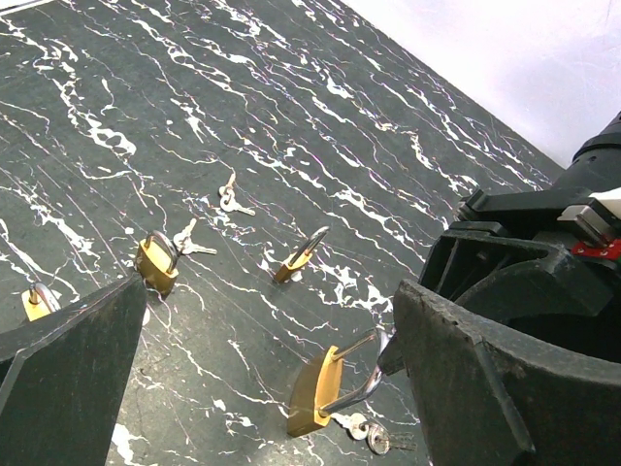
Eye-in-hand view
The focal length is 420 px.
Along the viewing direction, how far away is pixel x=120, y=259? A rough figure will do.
0.31 metres
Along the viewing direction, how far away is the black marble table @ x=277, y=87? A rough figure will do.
0.52 metres
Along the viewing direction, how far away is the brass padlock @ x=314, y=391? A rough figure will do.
0.28 metres
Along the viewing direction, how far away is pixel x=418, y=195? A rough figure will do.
0.53 metres
